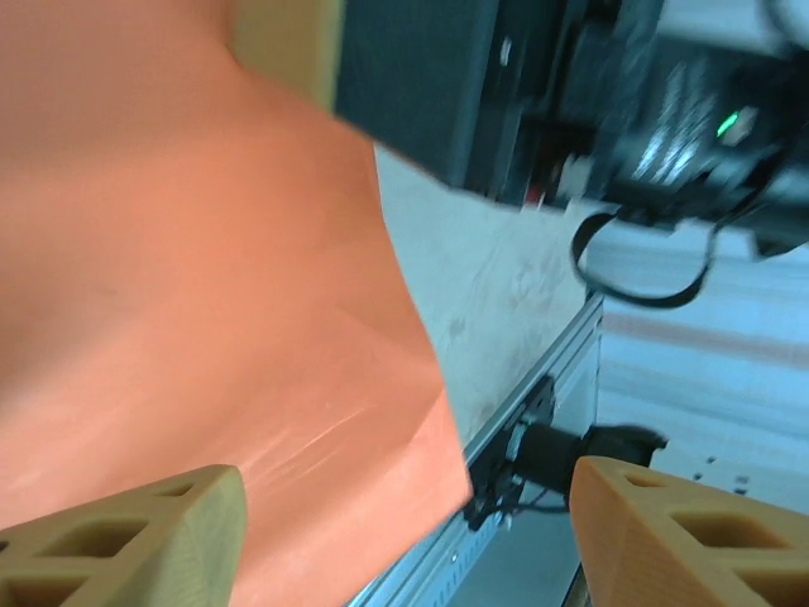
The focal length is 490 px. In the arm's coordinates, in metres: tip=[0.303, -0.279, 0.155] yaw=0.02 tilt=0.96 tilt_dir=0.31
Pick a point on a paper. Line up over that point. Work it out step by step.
Paper: at (191, 291)
Spot straight below the gripper: (189, 388)
Offset right in the image ≈ 0.004 m
Offset up in the image ≈ 0.027 m
Image right, in the arm's axes = (cos(yaw), sin(yaw)) = (cos(0.02), sin(0.02)) = (1.000, 0.020)
Image up, in the arm's axes = (-sin(yaw), cos(yaw)) = (-0.020, 1.000)
Move = offset right * image right + offset up * image up = 0.004 * (1.000, 0.020) + 0.027 * (-0.020, 1.000) = (0.003, 0.027) m
Goal = tip + move = (0.303, -0.279) + (0.003, 0.027) = (0.306, -0.252) m
Distance to move = sqrt(0.003^2 + 0.027^2) = 0.027 m
Lined up to begin with (within 0.02 m)? 0.027 >= 0.02, so no
